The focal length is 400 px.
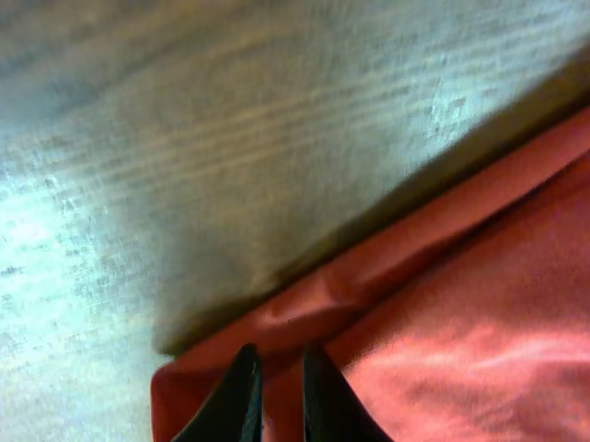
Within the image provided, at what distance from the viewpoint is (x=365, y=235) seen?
0.092 meters

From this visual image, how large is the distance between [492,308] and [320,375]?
0.144 feet

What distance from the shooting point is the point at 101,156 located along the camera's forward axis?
6.7 cm

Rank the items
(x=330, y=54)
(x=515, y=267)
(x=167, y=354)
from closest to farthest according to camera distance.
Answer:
(x=330, y=54), (x=515, y=267), (x=167, y=354)

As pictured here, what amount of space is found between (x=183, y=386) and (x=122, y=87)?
0.257 ft

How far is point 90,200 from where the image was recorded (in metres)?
0.073

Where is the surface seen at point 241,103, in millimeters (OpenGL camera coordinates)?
(-9, 19, -66)

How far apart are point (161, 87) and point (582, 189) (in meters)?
0.083

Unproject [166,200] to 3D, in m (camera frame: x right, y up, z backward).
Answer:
(-0.025, 0.004, -0.077)

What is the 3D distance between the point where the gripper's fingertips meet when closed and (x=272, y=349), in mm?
6

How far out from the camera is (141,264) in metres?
0.088

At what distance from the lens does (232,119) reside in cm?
6.8

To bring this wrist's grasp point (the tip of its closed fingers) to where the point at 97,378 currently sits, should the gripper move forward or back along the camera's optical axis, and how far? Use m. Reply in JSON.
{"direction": "forward", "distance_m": 0.022}

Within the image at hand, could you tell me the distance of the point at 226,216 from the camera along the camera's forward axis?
0.083 metres

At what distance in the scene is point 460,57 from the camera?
68mm

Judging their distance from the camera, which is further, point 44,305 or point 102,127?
point 44,305

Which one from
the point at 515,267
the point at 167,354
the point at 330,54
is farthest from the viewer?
the point at 167,354

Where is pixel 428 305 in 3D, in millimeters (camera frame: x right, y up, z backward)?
(30, -19, -91)

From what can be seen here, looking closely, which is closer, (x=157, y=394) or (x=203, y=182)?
(x=203, y=182)

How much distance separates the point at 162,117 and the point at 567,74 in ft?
0.237

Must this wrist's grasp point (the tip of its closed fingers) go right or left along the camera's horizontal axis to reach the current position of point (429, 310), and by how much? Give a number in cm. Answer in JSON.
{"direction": "right", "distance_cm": 3.4}

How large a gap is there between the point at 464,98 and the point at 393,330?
5.2cm

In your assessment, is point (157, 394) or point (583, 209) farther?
point (157, 394)

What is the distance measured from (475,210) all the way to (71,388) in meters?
0.123

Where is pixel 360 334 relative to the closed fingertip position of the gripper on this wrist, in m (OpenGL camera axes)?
(0.019, 0.007, -0.001)

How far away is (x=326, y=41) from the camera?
0.062m

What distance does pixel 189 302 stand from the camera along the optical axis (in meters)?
0.100
